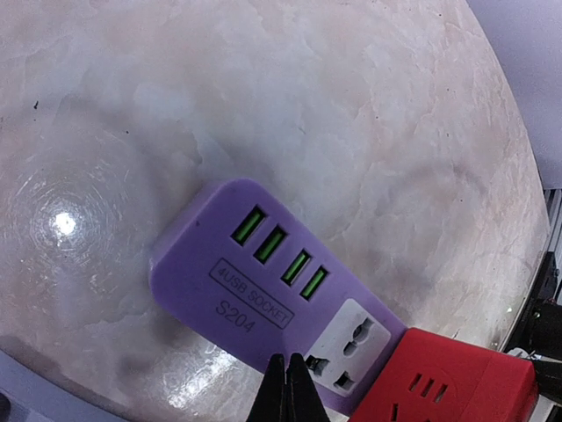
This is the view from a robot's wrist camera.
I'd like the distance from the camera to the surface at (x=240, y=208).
93 mm.
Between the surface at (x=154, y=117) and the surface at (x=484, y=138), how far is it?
248 mm.
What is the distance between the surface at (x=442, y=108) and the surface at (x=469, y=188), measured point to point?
64 mm.
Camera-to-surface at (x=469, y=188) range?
206 mm.
